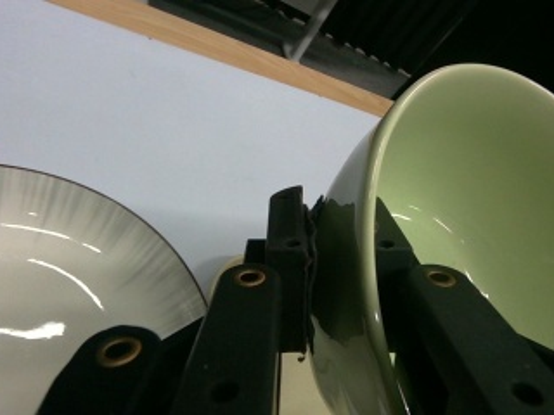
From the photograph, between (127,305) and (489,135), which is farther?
(127,305)

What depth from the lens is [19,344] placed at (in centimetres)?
16.0

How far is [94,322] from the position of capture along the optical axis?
17.8 cm

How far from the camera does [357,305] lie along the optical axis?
0.072m

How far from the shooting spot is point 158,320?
0.610ft

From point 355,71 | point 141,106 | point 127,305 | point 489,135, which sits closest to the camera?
point 489,135

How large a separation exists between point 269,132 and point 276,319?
30.5 cm

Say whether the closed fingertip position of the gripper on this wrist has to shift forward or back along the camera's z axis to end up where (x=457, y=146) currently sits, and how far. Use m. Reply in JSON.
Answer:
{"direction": "forward", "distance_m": 0.047}

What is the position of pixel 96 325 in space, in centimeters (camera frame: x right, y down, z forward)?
(-8.5, 5.6, 17.7)

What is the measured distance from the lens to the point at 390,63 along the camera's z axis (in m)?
2.484

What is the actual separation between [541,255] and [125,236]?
7.86 inches

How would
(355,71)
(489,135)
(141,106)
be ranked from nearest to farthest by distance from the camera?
(489,135)
(141,106)
(355,71)

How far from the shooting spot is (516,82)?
0.129 meters

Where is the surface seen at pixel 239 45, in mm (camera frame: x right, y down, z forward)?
(-45, -199, 463)

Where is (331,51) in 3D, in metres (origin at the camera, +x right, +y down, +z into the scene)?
(0.336, -0.963, 2.296)

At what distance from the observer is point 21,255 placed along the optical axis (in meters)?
0.178

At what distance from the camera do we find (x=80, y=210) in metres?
0.188

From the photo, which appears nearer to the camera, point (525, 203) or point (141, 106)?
point (525, 203)

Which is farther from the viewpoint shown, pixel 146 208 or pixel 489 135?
pixel 146 208

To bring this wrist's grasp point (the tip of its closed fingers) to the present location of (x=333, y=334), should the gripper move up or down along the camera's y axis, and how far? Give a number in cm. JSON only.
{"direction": "down", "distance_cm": 2.0}

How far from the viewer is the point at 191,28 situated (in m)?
0.427

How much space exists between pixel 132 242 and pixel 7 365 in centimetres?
7.0

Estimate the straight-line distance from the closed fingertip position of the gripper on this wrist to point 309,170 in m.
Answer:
0.241

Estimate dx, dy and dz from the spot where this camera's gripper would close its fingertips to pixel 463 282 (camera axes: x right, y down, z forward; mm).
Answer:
(22, 6, -45)

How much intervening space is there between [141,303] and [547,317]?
190 mm

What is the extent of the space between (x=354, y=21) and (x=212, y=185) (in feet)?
7.589

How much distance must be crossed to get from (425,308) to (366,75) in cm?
250.2
